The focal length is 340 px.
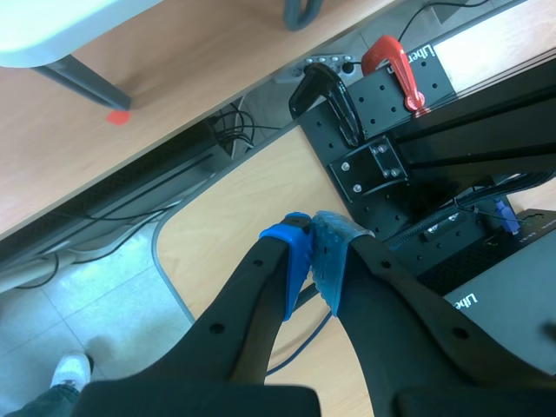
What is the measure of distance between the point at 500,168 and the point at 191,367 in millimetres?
259

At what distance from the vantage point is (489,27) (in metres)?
0.422

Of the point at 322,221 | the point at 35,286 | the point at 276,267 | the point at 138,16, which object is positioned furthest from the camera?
the point at 35,286

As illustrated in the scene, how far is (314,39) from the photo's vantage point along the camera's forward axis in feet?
1.417

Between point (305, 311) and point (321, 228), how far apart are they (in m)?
0.337

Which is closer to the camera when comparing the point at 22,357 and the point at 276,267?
the point at 276,267

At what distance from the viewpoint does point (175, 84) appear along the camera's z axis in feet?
1.378

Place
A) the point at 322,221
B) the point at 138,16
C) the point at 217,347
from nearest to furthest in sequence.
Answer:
the point at 217,347 < the point at 322,221 < the point at 138,16

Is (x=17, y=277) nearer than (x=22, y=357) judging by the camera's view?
Yes

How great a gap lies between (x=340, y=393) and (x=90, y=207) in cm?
49.7

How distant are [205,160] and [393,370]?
637mm

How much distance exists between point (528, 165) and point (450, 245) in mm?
229

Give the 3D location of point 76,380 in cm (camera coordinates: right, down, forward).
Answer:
(-62.5, 50.6, 103.8)

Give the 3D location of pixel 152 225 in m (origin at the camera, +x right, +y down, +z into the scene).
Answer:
(-0.422, 0.032, 1.124)

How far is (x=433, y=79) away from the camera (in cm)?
41.6

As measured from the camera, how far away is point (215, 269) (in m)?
0.427

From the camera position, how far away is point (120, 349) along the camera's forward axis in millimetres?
1159

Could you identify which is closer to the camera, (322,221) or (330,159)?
(322,221)

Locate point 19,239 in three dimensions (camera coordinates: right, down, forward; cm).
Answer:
(-43.8, 4.0, 56.7)

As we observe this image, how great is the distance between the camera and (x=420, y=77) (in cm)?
41.4

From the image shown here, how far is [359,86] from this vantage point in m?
0.411

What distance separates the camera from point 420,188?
39.9 cm

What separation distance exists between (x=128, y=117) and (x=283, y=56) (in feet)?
0.684
